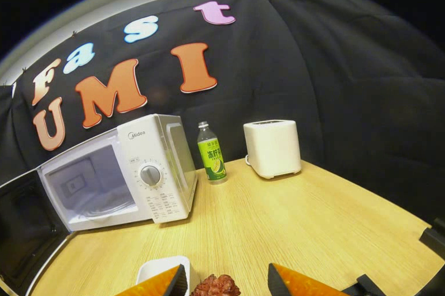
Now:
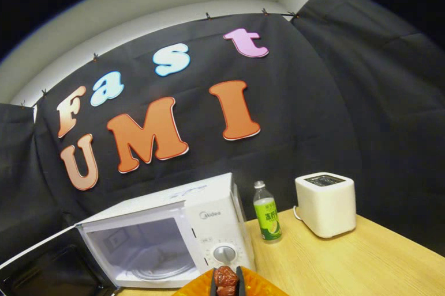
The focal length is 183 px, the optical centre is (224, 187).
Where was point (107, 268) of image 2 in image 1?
[62, 212]
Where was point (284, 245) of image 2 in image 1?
[227, 186]
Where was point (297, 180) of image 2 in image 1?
[245, 125]
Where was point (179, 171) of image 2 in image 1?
hidden
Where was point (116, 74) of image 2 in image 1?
[89, 45]
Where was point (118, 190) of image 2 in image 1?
hidden
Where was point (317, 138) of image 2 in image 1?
[273, 94]
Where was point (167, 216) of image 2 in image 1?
[106, 144]
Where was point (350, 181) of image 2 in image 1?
[292, 122]
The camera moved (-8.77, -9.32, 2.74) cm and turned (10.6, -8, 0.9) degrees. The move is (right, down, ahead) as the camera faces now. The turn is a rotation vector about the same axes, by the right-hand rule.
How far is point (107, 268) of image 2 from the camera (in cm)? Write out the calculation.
Match in image 1: (62, 212)
Lens distortion: too large to triangulate
Depth by eye ≈ 37.2 cm
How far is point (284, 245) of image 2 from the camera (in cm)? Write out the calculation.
Match in image 1: (227, 186)
Lens distortion: too large to triangulate
Depth by eye ≈ 46.3 cm
